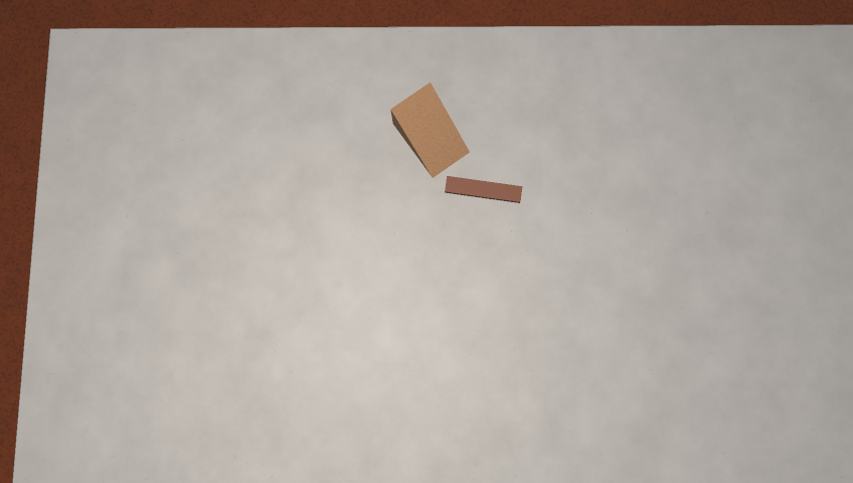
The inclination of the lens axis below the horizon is 82 degrees.
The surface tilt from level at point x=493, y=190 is 0 degrees.
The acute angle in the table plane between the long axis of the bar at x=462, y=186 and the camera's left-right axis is 8 degrees.
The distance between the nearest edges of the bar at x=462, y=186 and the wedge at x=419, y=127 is 12 mm.
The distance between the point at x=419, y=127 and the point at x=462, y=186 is 112 mm.
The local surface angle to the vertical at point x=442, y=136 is 59 degrees.
